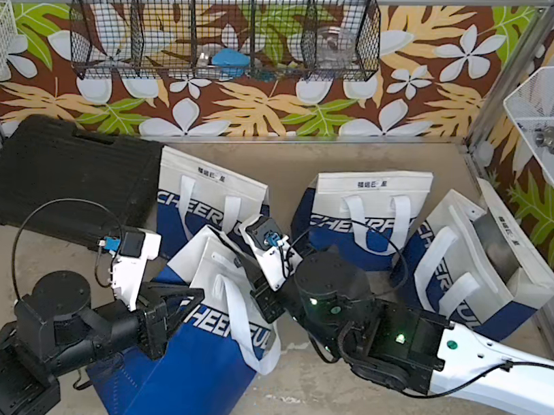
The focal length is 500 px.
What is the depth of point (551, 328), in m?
0.975
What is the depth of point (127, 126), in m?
1.247
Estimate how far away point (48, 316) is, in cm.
47.2
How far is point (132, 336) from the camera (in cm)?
56.9
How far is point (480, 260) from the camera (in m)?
0.724
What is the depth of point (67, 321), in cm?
48.3
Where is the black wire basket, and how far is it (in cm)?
(197, 24), 99.2 cm
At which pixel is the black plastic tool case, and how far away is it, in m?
(52, 179), 1.052 m
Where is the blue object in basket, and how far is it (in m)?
(231, 61), 0.964 m
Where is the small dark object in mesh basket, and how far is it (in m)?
(550, 137), 0.865 m
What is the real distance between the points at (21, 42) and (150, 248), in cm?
69.8
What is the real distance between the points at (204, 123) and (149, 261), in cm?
71.4
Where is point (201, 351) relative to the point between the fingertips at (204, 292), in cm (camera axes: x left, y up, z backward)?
0.4, -8.2, -1.8
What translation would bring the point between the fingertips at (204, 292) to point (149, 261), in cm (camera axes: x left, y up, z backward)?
6.2, 4.8, 6.0
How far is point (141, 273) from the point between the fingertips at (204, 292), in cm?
10.4
